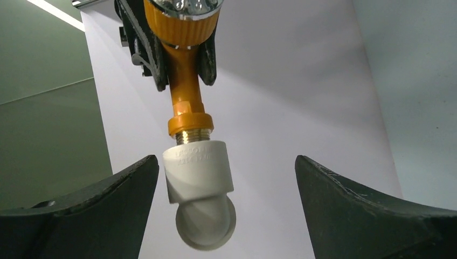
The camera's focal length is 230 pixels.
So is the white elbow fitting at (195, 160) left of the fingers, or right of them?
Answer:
left
